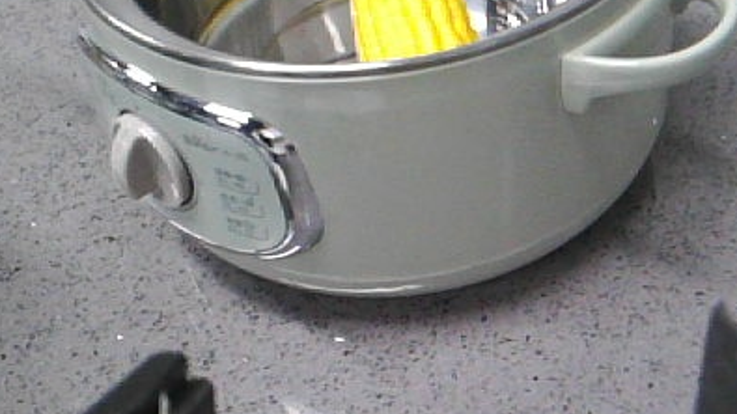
### If this photo were mirrored horizontally, on which side of the knob would the gripper appear, right or left?
a. left b. right
a. left

### In a horizontally flipped copy of this photo, which side would the bright yellow corn cob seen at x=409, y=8 be on compared with the knob, right or left?
a. left b. right
a. left

